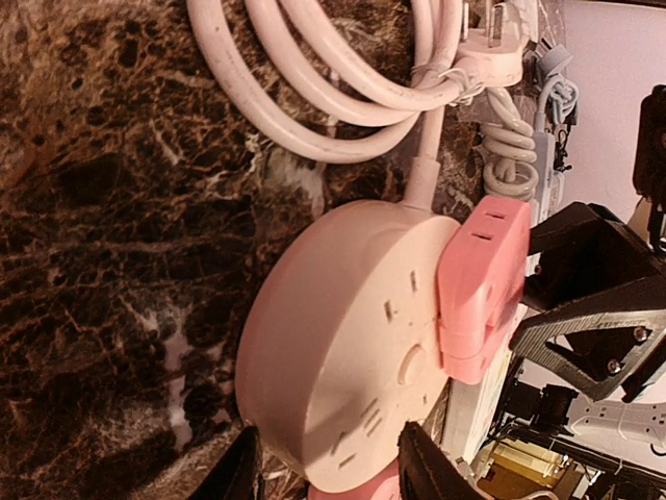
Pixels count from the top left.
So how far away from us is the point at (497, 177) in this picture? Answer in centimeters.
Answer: 19.8
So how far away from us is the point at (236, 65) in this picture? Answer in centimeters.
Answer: 6.8
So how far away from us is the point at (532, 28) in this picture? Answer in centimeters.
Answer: 20.2
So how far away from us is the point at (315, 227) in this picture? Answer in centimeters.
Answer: 10.1
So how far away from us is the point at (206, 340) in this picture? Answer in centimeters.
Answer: 8.6
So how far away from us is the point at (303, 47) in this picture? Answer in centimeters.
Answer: 8.3
